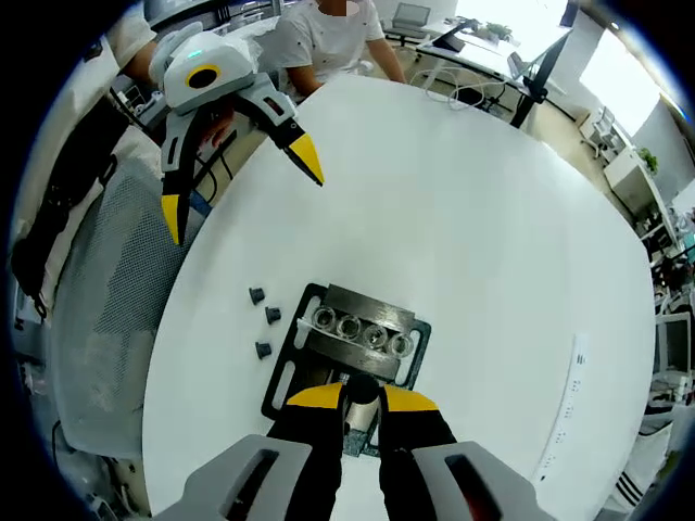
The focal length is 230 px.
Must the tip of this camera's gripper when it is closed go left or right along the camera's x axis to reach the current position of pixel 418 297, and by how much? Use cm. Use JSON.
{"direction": "right", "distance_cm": 6.0}

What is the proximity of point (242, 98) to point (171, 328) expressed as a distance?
27.8 centimetres

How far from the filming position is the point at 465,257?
0.844 feet

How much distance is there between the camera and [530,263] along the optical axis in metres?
0.26

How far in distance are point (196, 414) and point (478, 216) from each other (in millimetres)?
447

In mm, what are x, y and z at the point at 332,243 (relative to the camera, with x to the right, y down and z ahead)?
(-30, -36, 258)

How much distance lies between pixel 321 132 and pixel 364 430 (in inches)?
15.89

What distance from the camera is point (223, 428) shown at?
0.614ft

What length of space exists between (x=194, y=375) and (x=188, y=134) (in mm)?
258

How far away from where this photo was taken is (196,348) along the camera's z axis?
21.4cm

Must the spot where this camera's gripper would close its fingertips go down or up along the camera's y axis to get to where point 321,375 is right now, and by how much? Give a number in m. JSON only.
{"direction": "down", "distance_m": 0.026}

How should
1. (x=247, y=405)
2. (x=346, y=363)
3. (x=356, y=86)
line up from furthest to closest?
(x=356, y=86), (x=247, y=405), (x=346, y=363)

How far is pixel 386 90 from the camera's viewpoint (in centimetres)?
37.4

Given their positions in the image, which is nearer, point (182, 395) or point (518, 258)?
point (182, 395)

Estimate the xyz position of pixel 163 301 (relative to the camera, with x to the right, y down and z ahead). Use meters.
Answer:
(-0.298, 0.039, 0.255)

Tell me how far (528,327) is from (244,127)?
194.9cm

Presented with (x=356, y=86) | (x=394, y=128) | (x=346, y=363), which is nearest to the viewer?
(x=346, y=363)

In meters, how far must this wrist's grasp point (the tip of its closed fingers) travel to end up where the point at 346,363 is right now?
0.06

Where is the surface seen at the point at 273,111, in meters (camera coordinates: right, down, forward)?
(-0.075, -0.144, 0.153)

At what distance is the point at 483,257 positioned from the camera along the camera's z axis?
0.848 feet

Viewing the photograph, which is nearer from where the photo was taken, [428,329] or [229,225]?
[428,329]

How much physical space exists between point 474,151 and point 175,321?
0.52 metres

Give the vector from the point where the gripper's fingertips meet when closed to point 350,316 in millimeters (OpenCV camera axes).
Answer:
(-12, -28, 62)

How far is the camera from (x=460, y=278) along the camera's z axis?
24.9 cm

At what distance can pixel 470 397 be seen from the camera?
20.8 cm

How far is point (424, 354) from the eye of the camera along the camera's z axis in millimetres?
218

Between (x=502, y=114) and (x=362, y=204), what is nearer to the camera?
(x=362, y=204)
